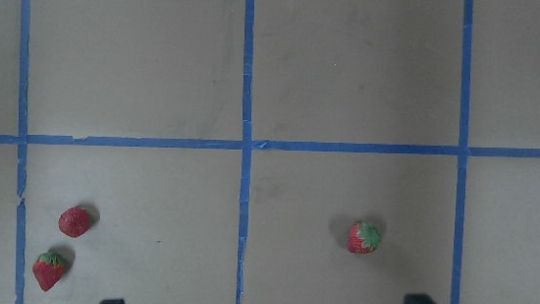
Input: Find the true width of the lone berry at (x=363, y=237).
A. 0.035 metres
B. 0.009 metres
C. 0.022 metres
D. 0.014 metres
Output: A. 0.035 metres
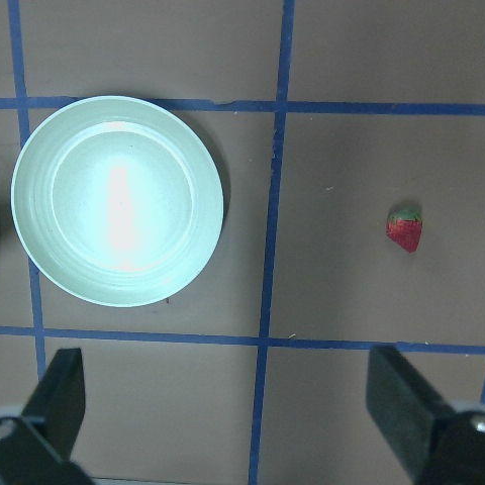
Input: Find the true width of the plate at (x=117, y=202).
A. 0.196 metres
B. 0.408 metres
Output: A. 0.196 metres
